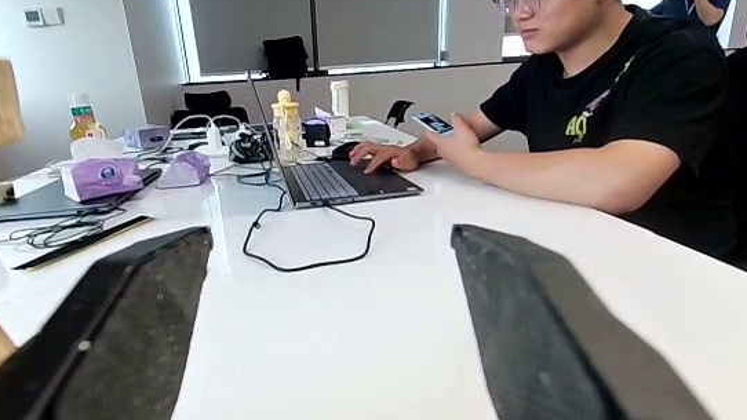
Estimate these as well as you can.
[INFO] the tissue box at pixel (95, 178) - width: 6.7 cm
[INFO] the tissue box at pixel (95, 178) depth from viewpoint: 75.5 cm
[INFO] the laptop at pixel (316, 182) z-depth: 83.4 cm
